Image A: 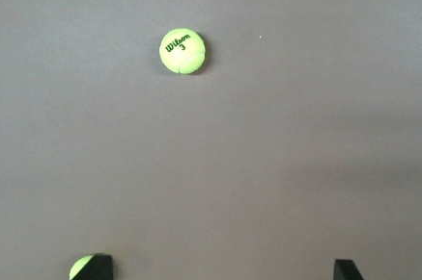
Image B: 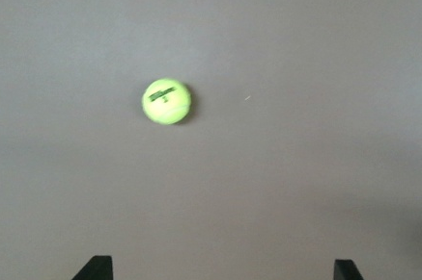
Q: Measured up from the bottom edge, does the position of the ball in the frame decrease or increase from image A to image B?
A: decrease
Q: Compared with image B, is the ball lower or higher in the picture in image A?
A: higher
